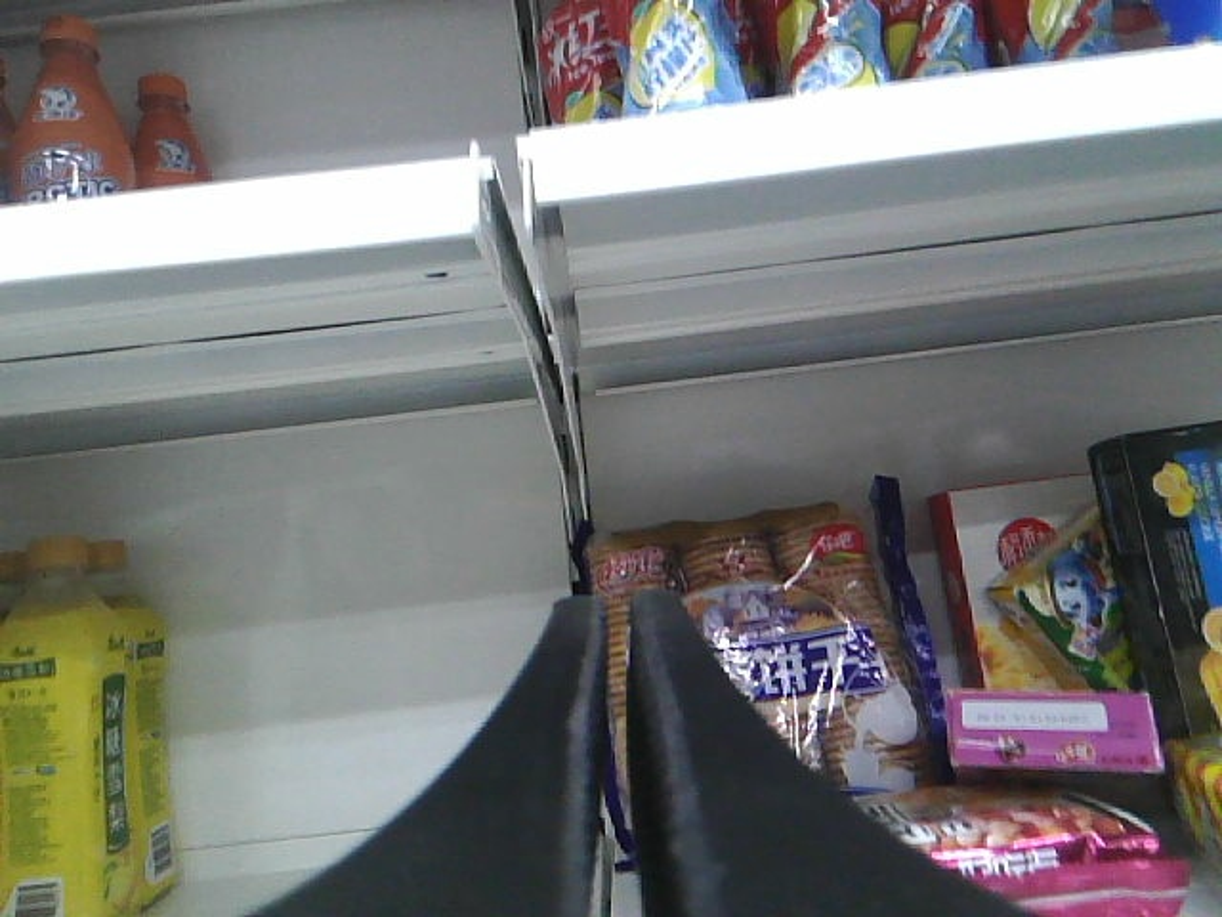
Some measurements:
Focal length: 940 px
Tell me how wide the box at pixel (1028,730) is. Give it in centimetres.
The box at pixel (1028,730): about 3.3 cm.
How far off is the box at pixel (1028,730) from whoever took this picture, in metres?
0.426 m from the camera.
